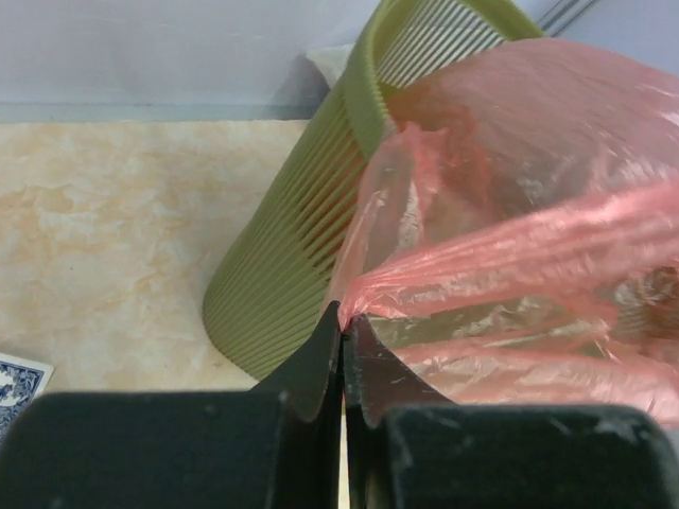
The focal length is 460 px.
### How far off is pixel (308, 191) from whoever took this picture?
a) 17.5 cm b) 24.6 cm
b

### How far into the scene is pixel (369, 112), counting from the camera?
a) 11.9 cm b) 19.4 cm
b

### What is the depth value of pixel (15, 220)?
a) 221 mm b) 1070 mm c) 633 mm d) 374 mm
d

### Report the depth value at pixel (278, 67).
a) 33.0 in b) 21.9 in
b

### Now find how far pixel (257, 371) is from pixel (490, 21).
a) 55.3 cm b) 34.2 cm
b

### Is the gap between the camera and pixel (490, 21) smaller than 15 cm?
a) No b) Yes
a

